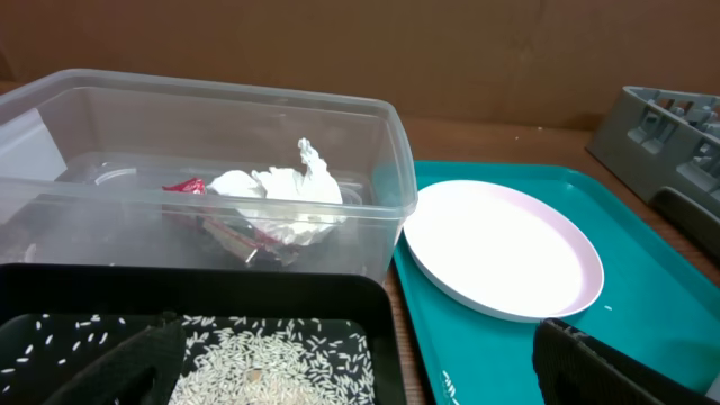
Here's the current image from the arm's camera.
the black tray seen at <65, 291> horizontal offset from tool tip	Left 0.198m
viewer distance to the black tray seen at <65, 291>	0.243m
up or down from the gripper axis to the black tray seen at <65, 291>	Down
